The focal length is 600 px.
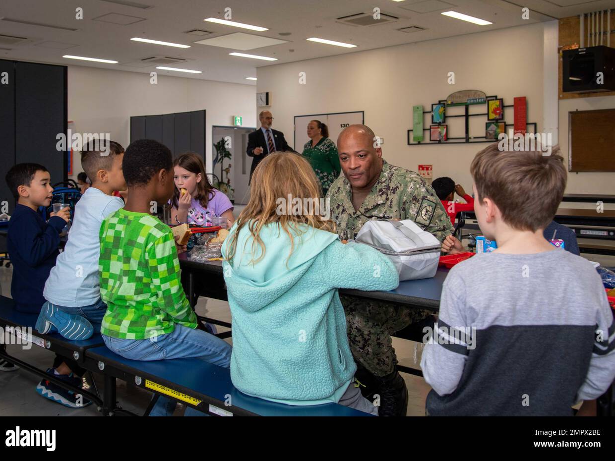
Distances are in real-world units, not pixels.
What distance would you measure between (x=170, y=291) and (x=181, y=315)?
0.13m

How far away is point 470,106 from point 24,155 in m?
6.57

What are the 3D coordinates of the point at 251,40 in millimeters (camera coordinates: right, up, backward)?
(-963, 3245, -10290)

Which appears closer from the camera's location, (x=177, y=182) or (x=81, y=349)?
(x=81, y=349)

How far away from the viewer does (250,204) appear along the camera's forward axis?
183cm

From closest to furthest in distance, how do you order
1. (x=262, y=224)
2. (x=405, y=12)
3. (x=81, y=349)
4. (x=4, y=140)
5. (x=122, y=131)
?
(x=262, y=224)
(x=81, y=349)
(x=4, y=140)
(x=405, y=12)
(x=122, y=131)

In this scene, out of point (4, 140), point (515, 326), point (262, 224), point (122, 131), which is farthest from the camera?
point (122, 131)

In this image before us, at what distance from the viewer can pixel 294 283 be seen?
1.72 metres

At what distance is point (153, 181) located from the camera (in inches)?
91.0

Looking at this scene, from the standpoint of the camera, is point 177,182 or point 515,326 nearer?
point 515,326

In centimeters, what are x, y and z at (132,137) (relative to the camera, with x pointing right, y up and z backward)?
(-419, 224, -1440)

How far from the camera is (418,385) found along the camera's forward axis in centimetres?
319

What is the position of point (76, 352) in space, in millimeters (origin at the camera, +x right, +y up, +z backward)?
(-944, -497, -2448)

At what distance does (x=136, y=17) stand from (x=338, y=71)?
4295mm

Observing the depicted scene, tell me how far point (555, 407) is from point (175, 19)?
8.47 meters

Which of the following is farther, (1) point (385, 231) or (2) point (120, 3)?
(2) point (120, 3)

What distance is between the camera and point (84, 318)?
258cm

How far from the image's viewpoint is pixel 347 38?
10.0 meters

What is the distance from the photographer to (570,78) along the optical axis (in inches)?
322

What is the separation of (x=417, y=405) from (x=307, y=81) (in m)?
10.0

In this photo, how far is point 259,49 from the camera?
36.2 ft

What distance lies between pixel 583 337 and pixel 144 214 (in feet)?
5.06

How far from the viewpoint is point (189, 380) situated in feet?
6.79
